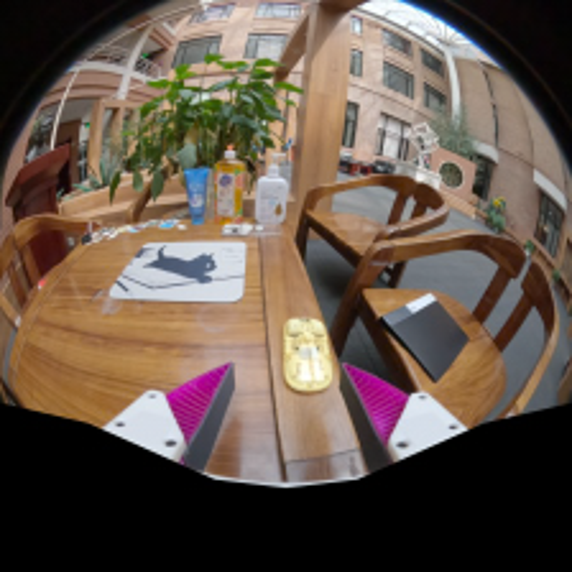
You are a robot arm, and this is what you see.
* **measured depth of the point at [397, 134] (centimeters):** 567.6
* **depth separation the point at [323, 248] to the point at [476, 266] (centimeters):** 31.7
* **viewer distance to the point at [174, 402] (centimeters):** 9.4
* **direct distance the point at [323, 248]–the point at [174, 402] (centimeters):** 180.4
* **camera depth of the point at [172, 220] (centimeters):** 60.0
* **3D dist the point at [399, 180] to the point at [476, 266] (centimeters):** 210.3
